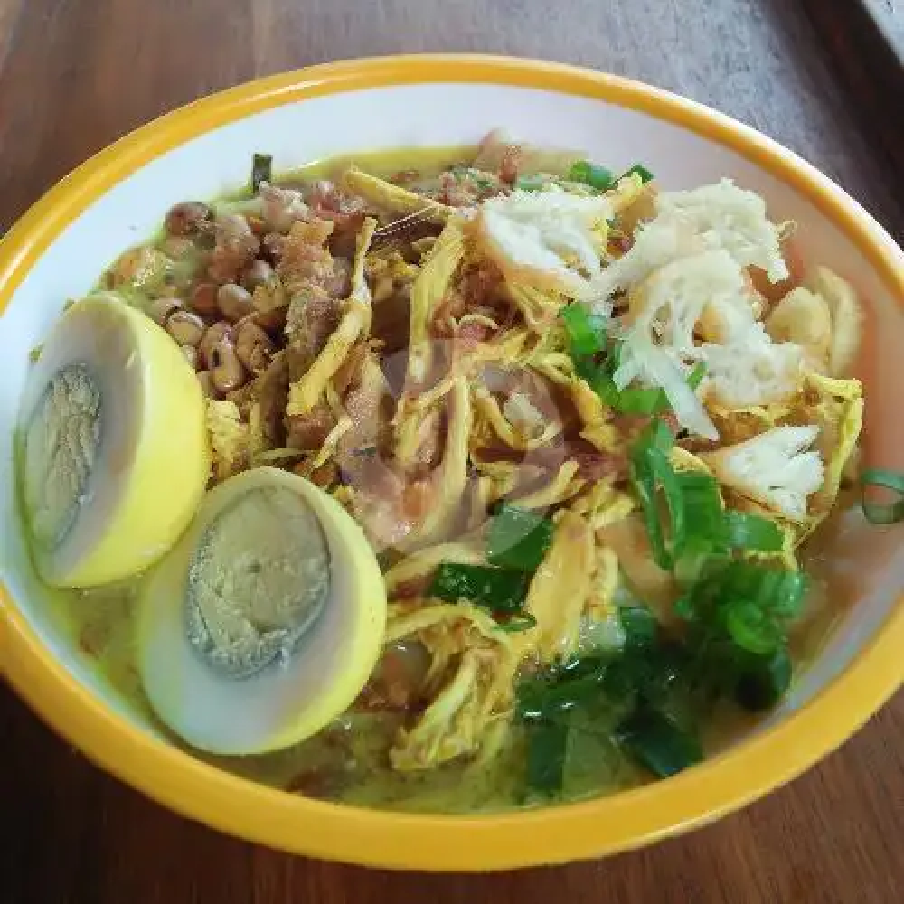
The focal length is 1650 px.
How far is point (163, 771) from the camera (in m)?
0.272
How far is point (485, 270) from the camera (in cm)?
33.5
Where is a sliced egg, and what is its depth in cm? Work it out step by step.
Position in the image: (109, 445)
Endpoints: (98, 583), (120, 301)
Size in the image = √((120 − 98)² + (583 − 301)²) = 283 px
Actual size ≈ 5.2 cm
Depth = focal length × actual size ÷ size in the image = 1650 × 5.2 ÷ 283 = 30.3 cm
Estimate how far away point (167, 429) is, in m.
0.299
